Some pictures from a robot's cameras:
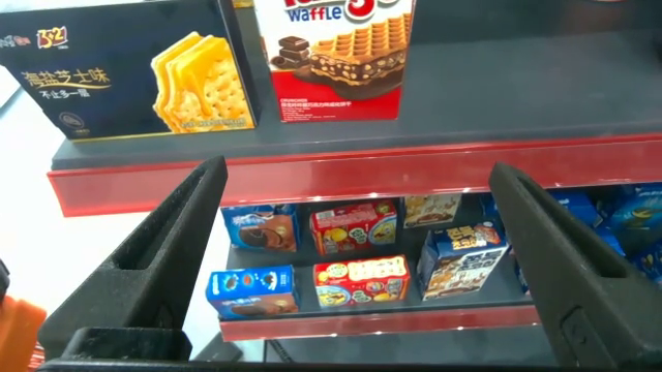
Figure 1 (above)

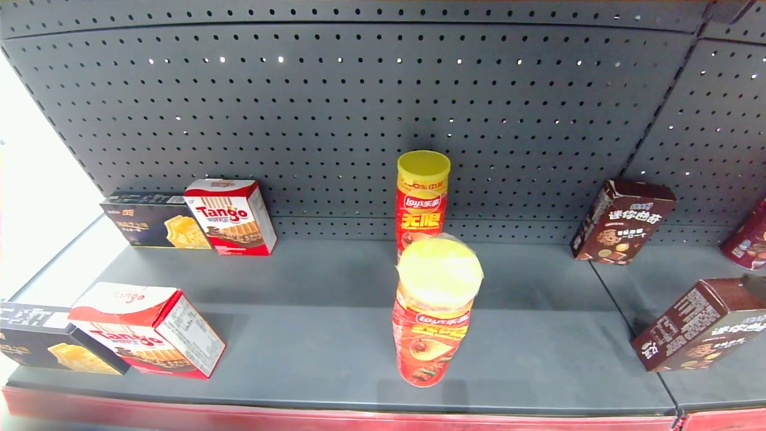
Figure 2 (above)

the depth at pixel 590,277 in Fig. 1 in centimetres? 7.7
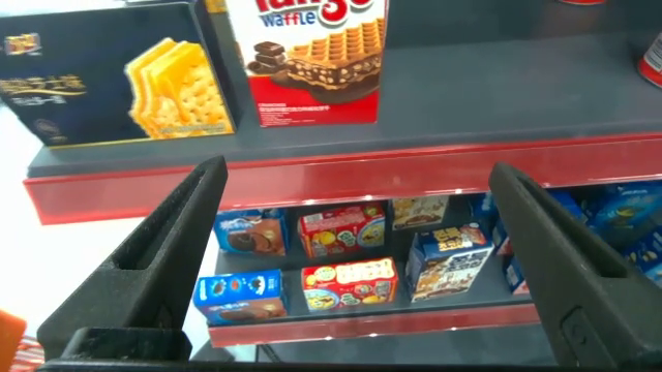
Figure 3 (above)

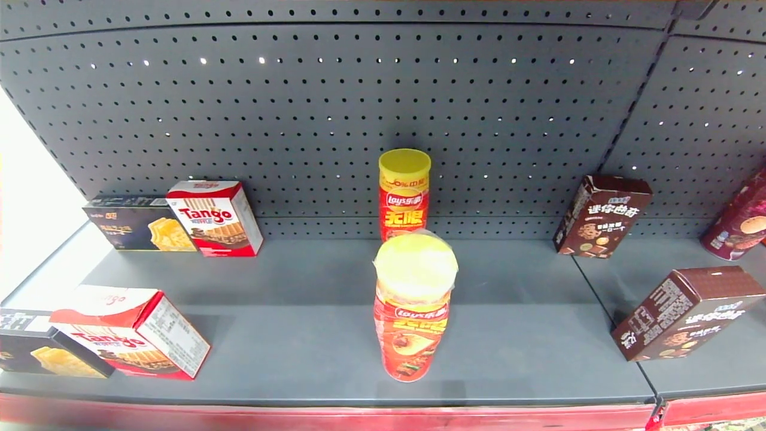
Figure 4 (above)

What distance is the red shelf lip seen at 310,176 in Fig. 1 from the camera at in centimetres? 25.8
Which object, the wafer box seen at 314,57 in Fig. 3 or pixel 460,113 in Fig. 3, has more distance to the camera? pixel 460,113 in Fig. 3
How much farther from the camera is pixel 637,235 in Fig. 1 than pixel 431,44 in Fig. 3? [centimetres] 24.9
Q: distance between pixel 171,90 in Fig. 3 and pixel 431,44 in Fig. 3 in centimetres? 24.4
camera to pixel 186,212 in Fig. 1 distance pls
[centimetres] 9.5
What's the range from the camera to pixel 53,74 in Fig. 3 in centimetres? 22.0
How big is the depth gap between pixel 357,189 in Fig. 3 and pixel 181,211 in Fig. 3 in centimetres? 16.3
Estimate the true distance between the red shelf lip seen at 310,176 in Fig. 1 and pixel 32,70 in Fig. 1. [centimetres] 20.0
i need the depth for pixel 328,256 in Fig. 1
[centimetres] 60.3
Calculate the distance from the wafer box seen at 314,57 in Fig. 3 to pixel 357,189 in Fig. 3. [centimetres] 10.0
